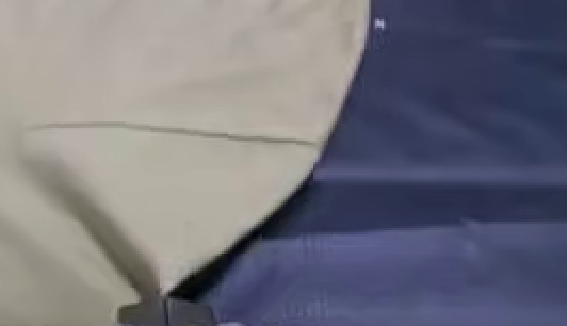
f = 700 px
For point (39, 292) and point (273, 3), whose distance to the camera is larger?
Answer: point (273, 3)
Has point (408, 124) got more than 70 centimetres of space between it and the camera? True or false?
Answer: false
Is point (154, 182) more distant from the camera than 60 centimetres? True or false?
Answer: false
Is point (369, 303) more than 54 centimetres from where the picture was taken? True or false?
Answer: false
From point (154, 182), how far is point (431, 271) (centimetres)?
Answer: I'd say 11.1 centimetres.
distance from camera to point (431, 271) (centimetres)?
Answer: About 27.6 centimetres.
